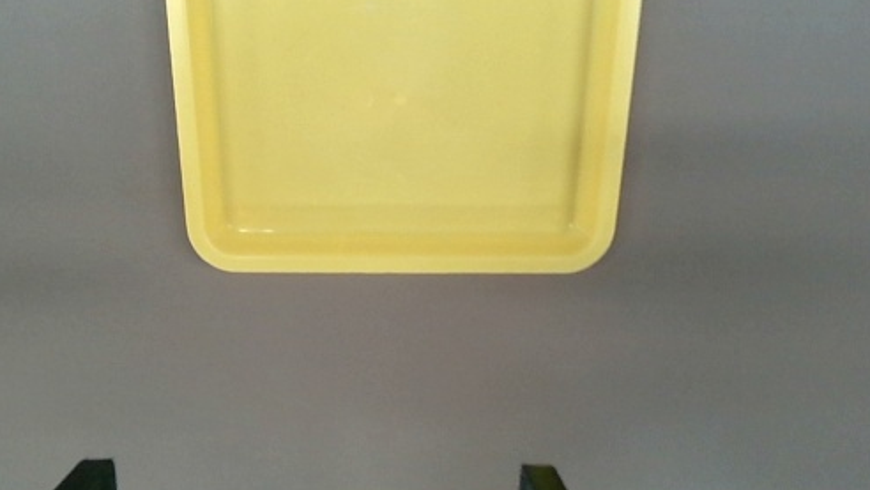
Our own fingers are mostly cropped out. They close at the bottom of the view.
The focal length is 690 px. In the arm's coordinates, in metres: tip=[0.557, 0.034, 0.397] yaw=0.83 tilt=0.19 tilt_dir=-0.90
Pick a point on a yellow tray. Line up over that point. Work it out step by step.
Yellow tray: pixel (402, 262)
Going straight down, the gripper lands at: (365, 157)
Error right in the image ≈ 0.028 m
Error up in the image ≈ -0.081 m
Image right, in the arm's axes = (cos(yaw), sin(yaw)) = (cos(0.83), sin(0.83)) = (0.675, 0.738)
Image up, in the arm's axes = (-sin(yaw), cos(yaw)) = (-0.738, 0.675)
Move = error right × image right + error up × image up = 0.028 × (0.675, 0.738) + (-0.081) × (-0.738, 0.675) = (0.079, -0.034) m
New position = tip + move = (0.557, 0.034) + (0.079, -0.034) = (0.636, 0.000) m
Length of the move = √(0.079² + (-0.034)²) = 0.086 m
Already lined up (within 0.02 m)? 0.086 ≥ 0.02, so no
